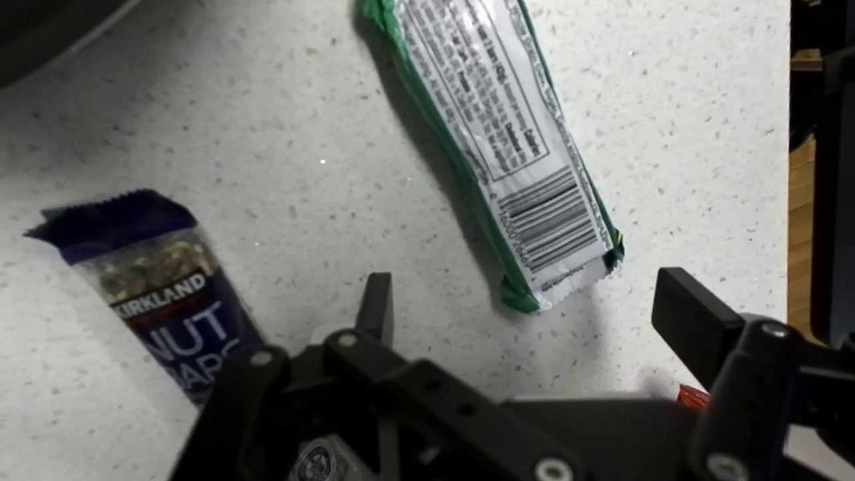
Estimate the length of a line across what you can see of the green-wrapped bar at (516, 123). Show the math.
Real span ≈ 3.6 cm
Opposite edges: (450, 156), (559, 103)
Span in pixels = √((559 - 450)² + (156 - 103)²) = 121 px
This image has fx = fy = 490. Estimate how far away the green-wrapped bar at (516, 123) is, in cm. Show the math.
Depth = focal length × real span / span in pixels = 490 × 3.6 / 121 = 14.6 cm
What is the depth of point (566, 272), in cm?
17.1
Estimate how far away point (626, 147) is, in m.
0.181
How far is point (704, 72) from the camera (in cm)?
17.5
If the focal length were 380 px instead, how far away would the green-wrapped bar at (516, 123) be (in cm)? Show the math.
Depth = focal length × real span / span in pixels = 380 × 3.6 / 121 = 11.3 cm
